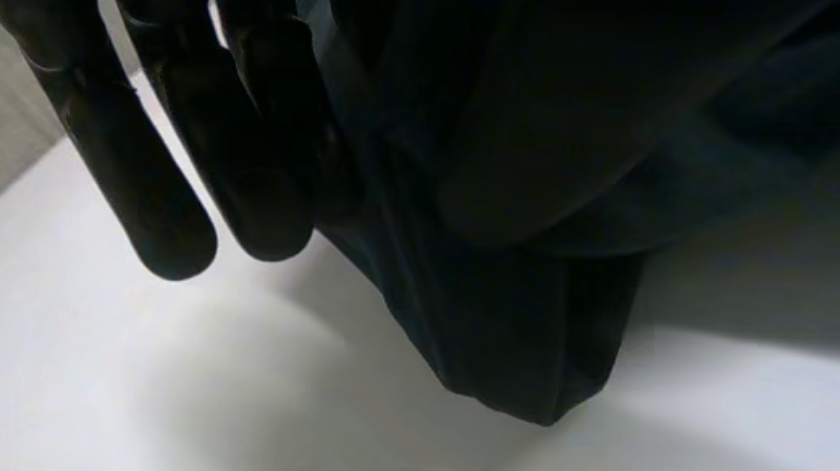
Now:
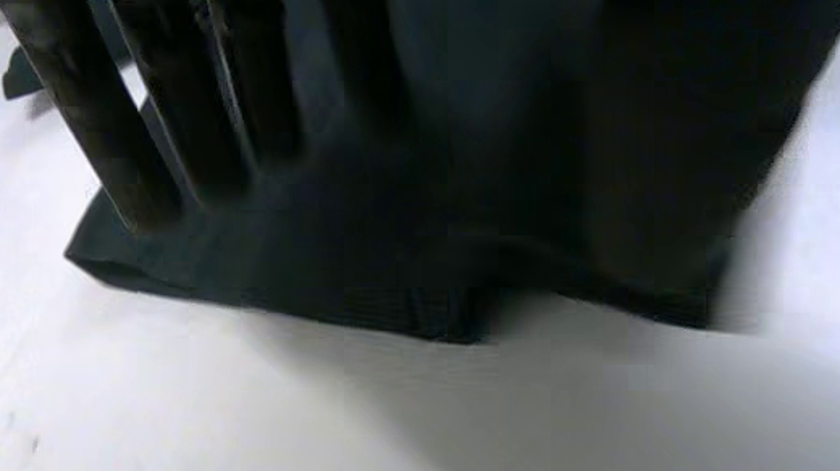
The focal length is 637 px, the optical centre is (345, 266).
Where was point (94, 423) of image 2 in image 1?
out of view
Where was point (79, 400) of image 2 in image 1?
out of view
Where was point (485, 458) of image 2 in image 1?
out of view
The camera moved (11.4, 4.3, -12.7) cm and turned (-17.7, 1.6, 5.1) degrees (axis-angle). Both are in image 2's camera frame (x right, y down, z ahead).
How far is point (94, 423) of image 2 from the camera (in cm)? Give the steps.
In image 1: out of view, so can't triangulate
Depth ≈ 23.8 cm
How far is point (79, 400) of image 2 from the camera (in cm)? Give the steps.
In image 1: out of view, so can't triangulate
Depth ≈ 24.8 cm
